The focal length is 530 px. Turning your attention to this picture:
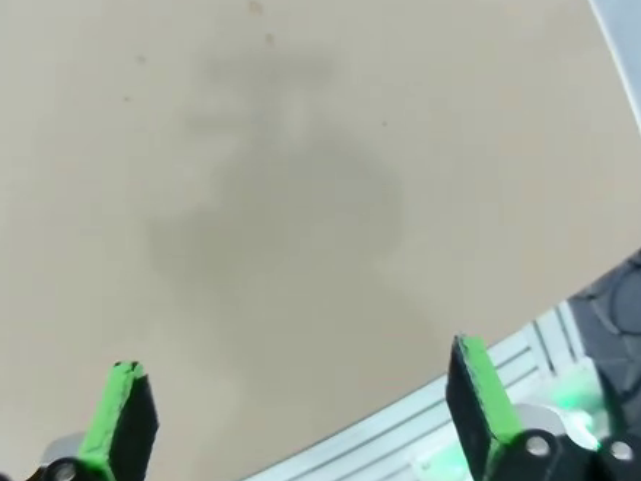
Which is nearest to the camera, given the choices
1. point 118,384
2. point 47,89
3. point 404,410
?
point 118,384

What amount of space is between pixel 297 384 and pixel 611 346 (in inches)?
52.51

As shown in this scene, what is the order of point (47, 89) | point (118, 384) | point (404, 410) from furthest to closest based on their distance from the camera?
point (404, 410) → point (47, 89) → point (118, 384)

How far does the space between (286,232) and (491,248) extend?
0.15m

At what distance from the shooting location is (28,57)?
0.975 ft

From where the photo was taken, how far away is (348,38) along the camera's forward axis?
0.32 m

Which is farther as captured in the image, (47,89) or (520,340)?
(520,340)

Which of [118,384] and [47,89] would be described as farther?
[47,89]

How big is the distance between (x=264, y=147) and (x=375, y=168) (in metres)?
0.07

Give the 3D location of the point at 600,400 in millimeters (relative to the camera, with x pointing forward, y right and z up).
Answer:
(615, 375, -213)

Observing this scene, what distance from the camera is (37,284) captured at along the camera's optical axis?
1.093 feet

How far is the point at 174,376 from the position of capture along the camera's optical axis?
362mm

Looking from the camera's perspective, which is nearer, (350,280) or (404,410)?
(350,280)

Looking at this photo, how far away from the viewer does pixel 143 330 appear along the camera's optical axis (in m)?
0.35

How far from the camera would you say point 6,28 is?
29.0 centimetres

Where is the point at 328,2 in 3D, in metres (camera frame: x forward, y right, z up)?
(0.315, 0.005, 0.153)

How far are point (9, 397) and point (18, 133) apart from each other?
20.3 cm

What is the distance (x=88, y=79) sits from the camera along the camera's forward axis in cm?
30.7

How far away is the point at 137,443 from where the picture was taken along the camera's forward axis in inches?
4.07

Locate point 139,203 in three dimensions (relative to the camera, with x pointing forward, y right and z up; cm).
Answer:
(33.0, -11.8, 2.4)

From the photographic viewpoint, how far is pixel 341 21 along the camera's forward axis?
1.048 ft

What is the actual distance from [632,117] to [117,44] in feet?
1.27

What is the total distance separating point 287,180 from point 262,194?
0.061ft
